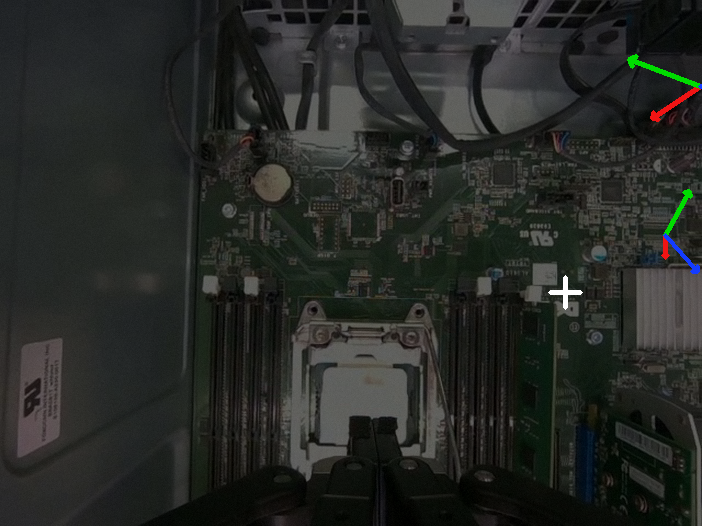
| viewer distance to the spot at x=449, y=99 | 9.7 inches |
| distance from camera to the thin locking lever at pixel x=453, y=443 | 8.8 inches |
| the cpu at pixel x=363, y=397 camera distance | 8.7 inches |
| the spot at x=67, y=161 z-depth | 4.9 inches |
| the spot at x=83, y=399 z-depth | 5.5 inches |
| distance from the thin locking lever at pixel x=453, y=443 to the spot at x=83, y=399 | 6.7 inches |
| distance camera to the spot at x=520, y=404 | 8.5 inches |
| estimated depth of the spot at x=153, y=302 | 7.4 inches |
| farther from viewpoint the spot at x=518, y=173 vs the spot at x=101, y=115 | the spot at x=518, y=173 |
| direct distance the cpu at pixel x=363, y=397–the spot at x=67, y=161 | 6.4 inches |
